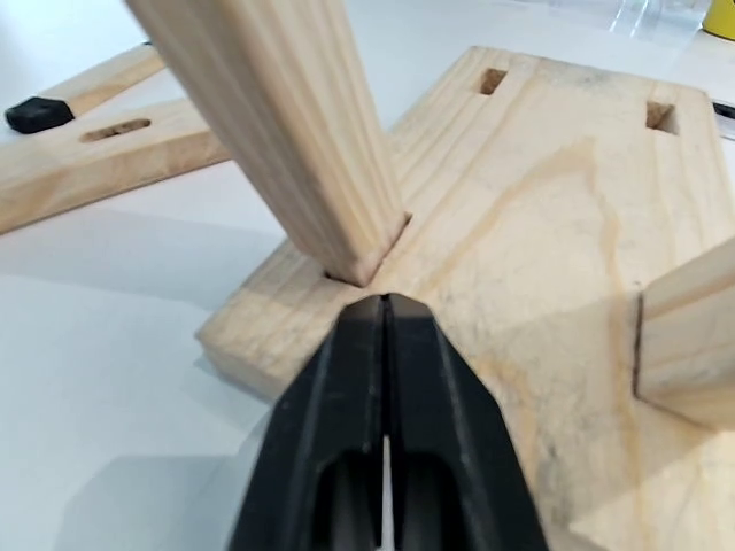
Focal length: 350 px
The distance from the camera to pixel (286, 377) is 3.6 inches.
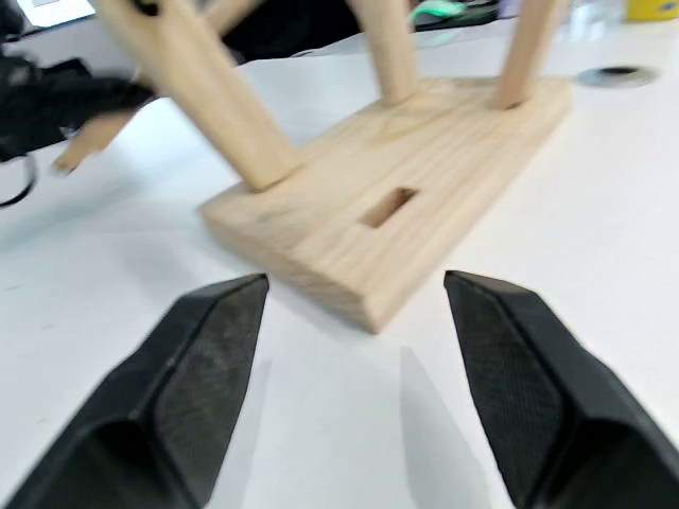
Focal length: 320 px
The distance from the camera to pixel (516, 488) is 2.5 inches.
